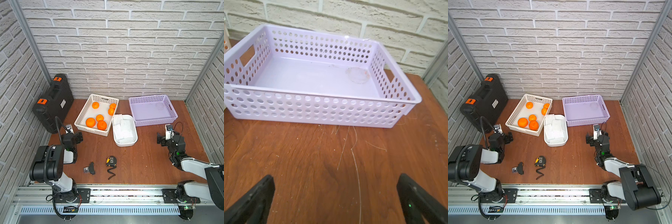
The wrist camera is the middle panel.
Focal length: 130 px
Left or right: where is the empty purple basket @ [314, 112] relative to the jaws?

left

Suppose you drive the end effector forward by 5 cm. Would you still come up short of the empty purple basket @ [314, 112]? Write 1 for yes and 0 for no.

1

